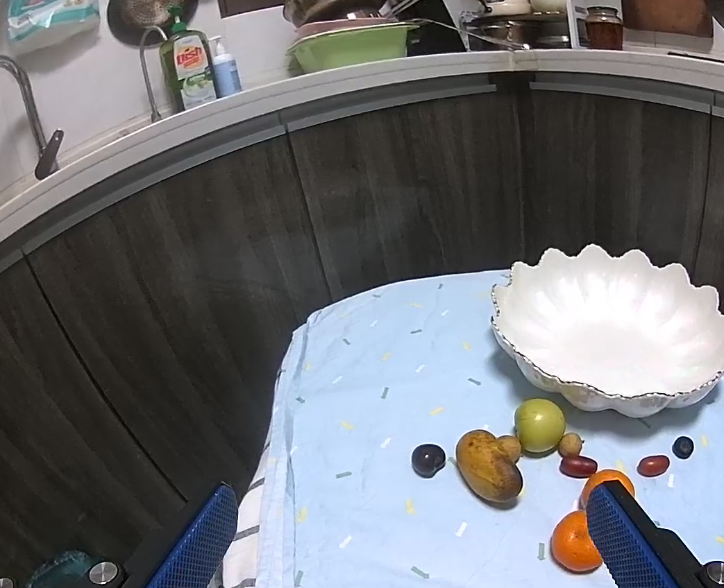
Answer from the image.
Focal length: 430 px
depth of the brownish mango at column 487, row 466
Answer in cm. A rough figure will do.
Depth: 30 centimetres.

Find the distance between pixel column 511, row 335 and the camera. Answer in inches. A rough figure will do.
Around 18 inches.

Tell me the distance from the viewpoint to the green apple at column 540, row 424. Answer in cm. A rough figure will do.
The green apple at column 540, row 424 sits about 33 centimetres away.

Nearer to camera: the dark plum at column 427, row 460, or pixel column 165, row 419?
The dark plum at column 427, row 460, by the look of it.

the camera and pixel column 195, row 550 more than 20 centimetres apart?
no

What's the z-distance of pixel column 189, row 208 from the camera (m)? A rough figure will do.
I'd estimate 0.54 metres.

